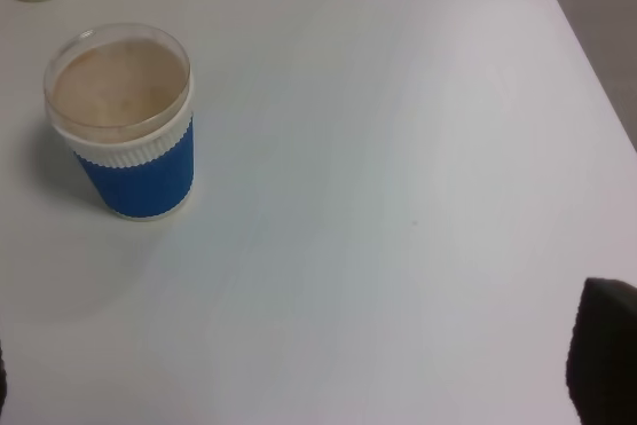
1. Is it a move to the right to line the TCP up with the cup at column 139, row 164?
No.
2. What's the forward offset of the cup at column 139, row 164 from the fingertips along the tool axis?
The gripper's remaining advance to be level with the cup at column 139, row 164 is 22.3 cm.
